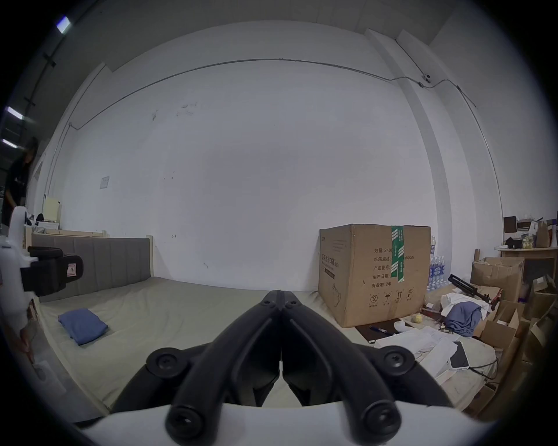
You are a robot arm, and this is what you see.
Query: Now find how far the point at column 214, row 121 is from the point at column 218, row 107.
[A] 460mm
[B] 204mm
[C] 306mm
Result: B
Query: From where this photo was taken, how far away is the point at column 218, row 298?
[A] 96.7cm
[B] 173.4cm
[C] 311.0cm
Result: A
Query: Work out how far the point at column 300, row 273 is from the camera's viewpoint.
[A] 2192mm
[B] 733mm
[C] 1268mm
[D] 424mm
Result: C
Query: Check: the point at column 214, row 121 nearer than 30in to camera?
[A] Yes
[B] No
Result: B
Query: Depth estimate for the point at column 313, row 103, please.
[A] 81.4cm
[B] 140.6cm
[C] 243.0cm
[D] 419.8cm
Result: B
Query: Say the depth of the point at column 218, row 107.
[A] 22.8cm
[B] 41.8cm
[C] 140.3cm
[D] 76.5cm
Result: C
